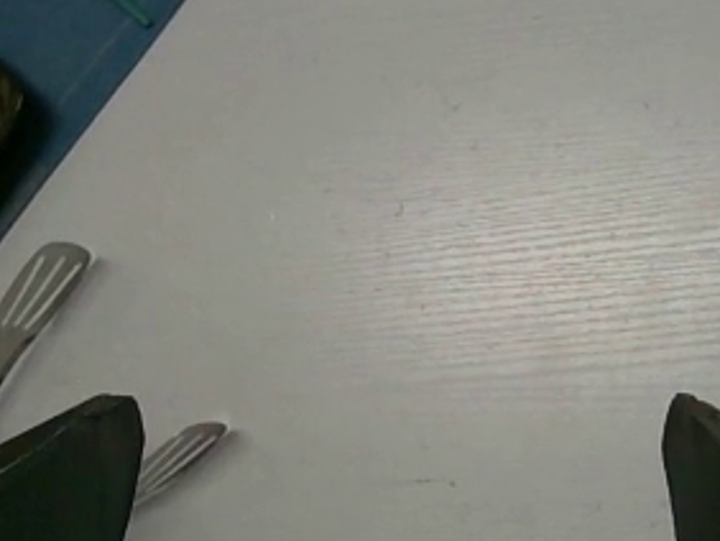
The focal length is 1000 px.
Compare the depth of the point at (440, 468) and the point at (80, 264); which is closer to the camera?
point at (440, 468)
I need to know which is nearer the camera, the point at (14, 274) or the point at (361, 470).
point at (361, 470)
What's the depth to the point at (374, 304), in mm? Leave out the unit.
480
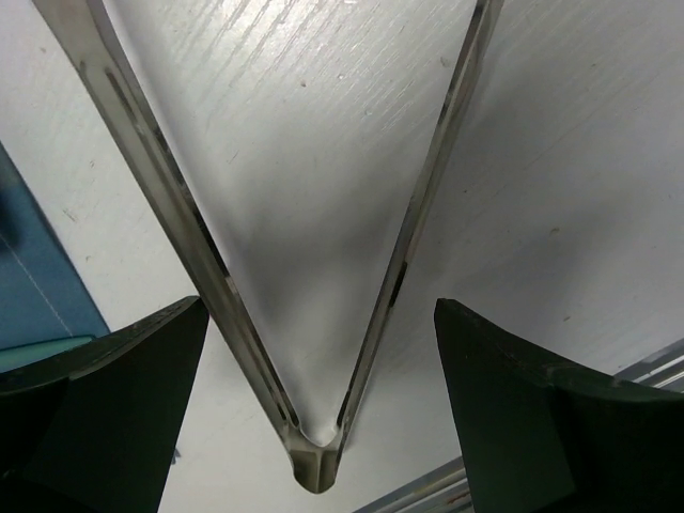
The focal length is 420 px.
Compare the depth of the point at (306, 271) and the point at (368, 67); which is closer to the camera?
point at (368, 67)
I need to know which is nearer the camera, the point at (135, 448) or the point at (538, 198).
point at (135, 448)
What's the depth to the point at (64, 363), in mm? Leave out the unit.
87
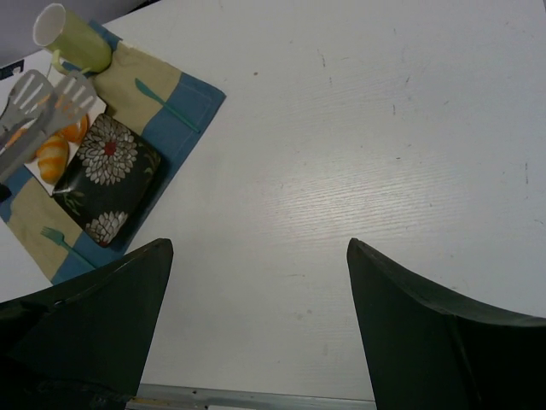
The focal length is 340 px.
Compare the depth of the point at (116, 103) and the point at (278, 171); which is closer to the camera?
point at (278, 171)
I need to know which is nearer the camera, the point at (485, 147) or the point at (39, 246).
point at (485, 147)
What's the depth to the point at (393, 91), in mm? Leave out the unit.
455
